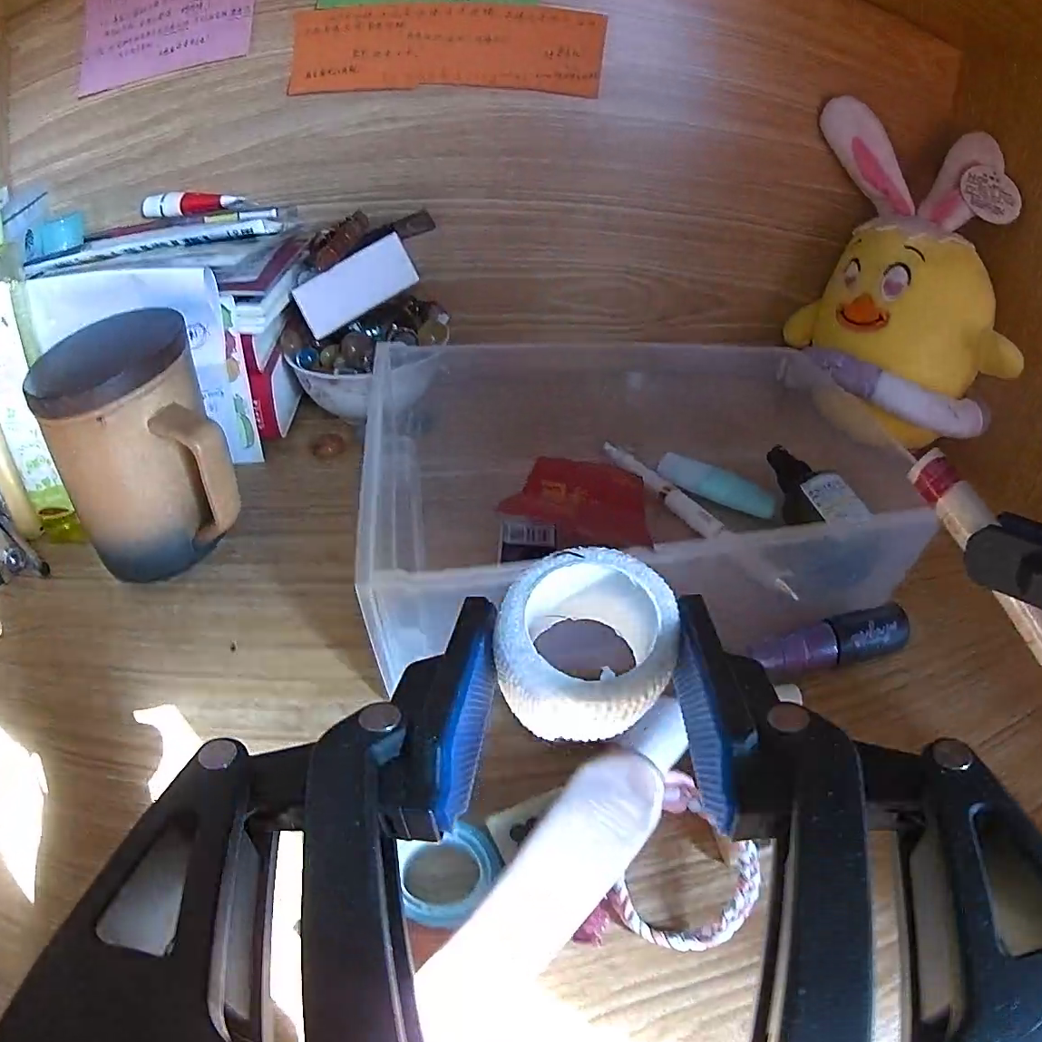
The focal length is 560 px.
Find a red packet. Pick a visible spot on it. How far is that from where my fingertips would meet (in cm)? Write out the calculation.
Where the fingertips would meet: at (585, 616), depth ~ 13.1 cm
Red packet: at (593, 501), depth ~ 23.6 cm
Ahead = object depth - fingertip depth = 23.6 - 13.1 = 10.5 cm
Right of the fingertips ~ 0.3 cm
Down from the fingertips ~ -2.2 cm
Total distance = sqrt(ahead**2 + right**2 + down**2) = sqrt(10.5**2 + 0.3**2 + (-2.2)**2) = 10.7 cm
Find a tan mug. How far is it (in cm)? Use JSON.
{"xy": [114, 399], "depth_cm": 15.9}
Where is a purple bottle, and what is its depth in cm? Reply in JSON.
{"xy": [855, 637], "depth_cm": 22.0}
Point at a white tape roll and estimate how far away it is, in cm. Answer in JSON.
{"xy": [608, 588], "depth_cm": 11.7}
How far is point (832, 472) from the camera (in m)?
0.28
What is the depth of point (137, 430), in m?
0.17
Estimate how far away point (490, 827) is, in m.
0.15
